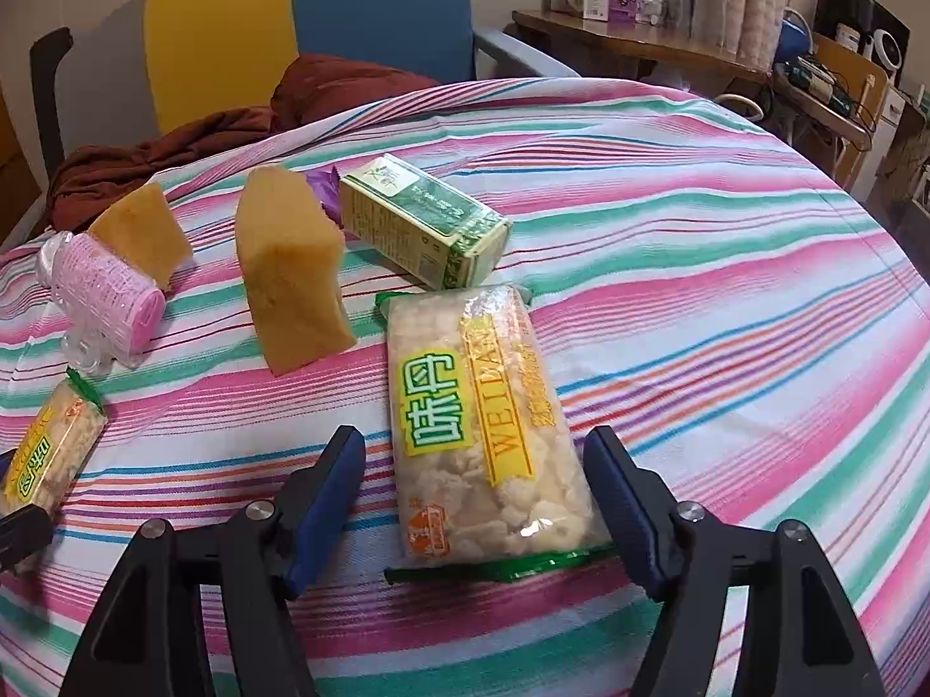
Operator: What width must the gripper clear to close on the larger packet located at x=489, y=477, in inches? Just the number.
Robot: 1.9
